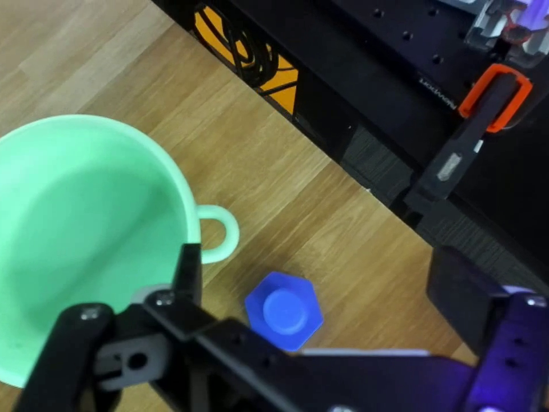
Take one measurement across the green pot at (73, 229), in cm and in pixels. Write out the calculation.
Real size ~ 12.6 cm
Edges: (3, 137), (109, 306)
Size in the image = sqrt((109 - 3)**2 + (306 - 137)**2) = 199 px
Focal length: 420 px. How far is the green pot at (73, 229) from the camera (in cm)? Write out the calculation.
Depth = focal length * real size / size in the image = 420 * 12.6 / 199 = 26.6 cm
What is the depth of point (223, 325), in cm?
9.6
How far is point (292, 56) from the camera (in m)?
0.297
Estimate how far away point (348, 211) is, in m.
0.281
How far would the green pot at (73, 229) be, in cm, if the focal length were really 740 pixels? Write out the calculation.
Depth = focal length * real size / size in the image = 740 * 12.6 / 199 = 46.9 cm
